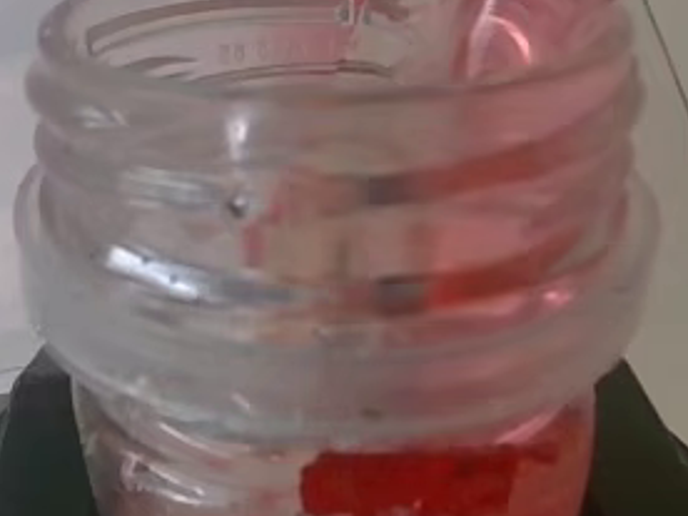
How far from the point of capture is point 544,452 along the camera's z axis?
2.44 inches

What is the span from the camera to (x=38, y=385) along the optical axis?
2.69 inches

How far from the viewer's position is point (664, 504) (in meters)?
0.07

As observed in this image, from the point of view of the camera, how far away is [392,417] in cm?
5.7

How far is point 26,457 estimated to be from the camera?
64mm

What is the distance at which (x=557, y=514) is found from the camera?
63 millimetres

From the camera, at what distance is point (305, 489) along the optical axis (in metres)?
0.06

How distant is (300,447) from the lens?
5.6 cm
